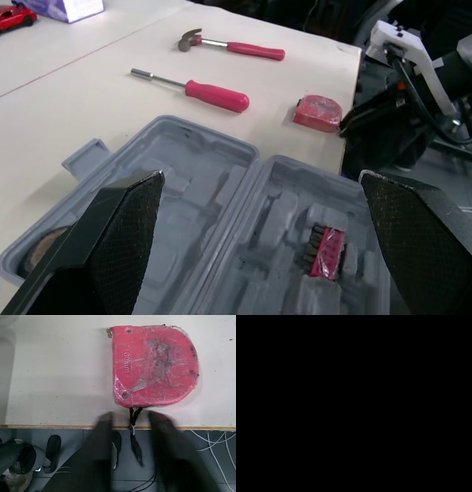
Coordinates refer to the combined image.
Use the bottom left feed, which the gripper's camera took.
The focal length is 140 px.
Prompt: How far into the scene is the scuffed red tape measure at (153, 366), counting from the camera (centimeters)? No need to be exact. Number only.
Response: 10

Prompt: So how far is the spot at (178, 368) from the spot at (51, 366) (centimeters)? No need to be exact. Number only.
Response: 10

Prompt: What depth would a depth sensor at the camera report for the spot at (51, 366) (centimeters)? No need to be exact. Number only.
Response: 11

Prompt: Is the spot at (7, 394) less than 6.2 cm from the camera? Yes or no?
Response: no

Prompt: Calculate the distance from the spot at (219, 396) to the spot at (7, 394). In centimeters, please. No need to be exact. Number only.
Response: 16

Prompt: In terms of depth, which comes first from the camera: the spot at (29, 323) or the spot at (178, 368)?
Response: spot at (178, 368)

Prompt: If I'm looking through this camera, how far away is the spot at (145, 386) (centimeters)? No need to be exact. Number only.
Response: 9

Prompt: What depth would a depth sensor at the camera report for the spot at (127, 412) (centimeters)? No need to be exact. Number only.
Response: 11

